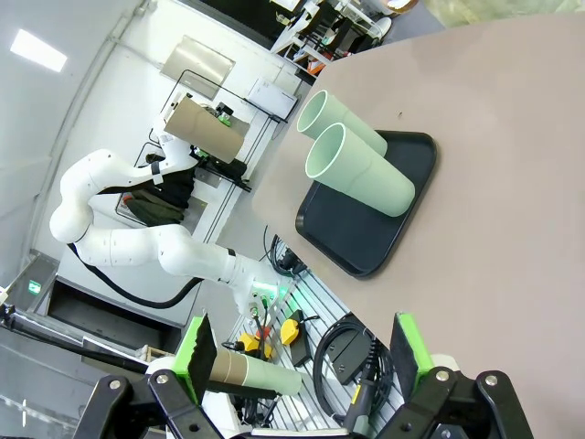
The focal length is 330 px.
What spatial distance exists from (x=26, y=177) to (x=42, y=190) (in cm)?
70.9

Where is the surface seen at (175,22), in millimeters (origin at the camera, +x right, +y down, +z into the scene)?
(-1566, -2654, 3510)

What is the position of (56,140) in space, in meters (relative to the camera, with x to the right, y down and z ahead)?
(-2.848, -1.042, 3.114)

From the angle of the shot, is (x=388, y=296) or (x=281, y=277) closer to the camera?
(x=388, y=296)

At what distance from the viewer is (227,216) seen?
447.8 cm

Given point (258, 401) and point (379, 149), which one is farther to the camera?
point (258, 401)

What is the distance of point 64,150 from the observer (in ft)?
11.251

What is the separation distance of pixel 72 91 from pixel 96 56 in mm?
540

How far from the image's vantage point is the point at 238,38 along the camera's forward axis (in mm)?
3848

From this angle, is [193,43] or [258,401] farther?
[193,43]

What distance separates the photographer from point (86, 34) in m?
2.527

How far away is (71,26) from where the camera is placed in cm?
216.8

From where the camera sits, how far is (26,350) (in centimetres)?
263.8

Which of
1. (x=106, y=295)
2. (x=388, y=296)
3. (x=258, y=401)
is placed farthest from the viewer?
(x=106, y=295)

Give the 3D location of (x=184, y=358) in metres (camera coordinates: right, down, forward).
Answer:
(-0.043, 0.050, 0.116)

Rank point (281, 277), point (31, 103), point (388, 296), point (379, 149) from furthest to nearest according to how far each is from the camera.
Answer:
point (31, 103), point (281, 277), point (379, 149), point (388, 296)

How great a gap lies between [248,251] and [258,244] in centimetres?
20.3

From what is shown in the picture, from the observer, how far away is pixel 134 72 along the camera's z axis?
3.519m

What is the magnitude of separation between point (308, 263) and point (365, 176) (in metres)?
0.288

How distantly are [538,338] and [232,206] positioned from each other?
4387 mm

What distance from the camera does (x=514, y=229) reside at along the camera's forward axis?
32.8 centimetres

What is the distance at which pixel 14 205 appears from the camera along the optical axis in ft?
8.349

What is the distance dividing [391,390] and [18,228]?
418.2cm
